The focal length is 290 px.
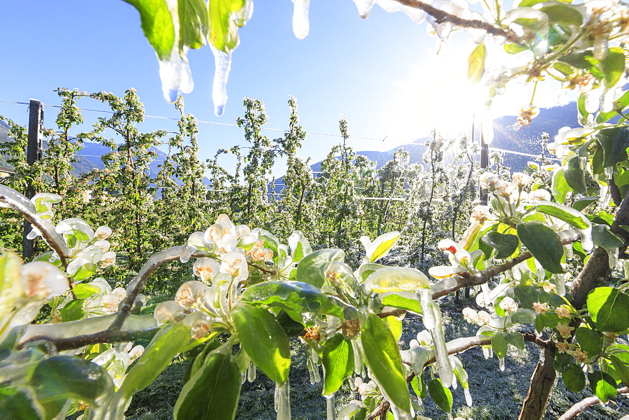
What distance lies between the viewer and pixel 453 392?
2.75 m

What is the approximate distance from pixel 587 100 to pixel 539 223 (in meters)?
0.24

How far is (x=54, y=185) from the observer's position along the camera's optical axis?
2783 mm

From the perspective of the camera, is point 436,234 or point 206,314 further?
point 436,234

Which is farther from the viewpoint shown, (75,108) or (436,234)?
(436,234)

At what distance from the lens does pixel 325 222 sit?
5.40 metres

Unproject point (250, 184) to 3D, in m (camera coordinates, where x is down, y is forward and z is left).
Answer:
(-0.33, 3.80, 0.83)

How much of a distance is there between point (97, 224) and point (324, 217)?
3.76 meters

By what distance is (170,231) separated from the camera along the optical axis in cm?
413

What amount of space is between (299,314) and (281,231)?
396 centimetres

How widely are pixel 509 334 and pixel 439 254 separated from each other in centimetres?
481

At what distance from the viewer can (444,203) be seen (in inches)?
205

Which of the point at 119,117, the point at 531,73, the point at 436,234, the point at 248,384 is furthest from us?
the point at 436,234

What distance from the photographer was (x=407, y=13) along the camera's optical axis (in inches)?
11.2

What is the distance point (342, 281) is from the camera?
0.88 feet

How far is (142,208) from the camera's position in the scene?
3.58 meters

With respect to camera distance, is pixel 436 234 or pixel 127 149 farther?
pixel 436 234

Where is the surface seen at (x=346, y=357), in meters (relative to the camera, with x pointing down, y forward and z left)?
(0.15, 0.29, -0.03)

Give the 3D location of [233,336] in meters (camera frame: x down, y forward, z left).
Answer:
(0.10, 0.23, 0.06)

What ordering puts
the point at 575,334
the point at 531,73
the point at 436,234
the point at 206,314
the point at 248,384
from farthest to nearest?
the point at 436,234 > the point at 248,384 > the point at 575,334 > the point at 531,73 > the point at 206,314

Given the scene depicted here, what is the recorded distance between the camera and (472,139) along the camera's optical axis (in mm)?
5141

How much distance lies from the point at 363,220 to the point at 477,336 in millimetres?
5327

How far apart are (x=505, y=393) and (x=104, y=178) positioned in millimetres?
4614
